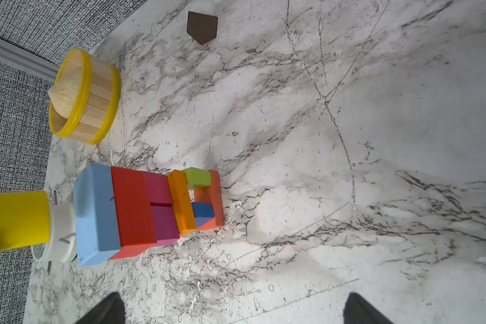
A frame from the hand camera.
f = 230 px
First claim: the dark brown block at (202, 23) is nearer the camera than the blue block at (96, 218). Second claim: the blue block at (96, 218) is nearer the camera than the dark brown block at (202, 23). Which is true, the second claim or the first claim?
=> The second claim.
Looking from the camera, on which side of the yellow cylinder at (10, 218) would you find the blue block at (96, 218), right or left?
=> Right.
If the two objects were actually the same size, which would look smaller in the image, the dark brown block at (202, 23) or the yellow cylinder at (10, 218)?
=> The dark brown block.
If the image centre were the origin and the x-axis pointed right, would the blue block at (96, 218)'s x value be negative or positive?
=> Negative.
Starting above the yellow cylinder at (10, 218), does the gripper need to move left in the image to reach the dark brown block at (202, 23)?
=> No.
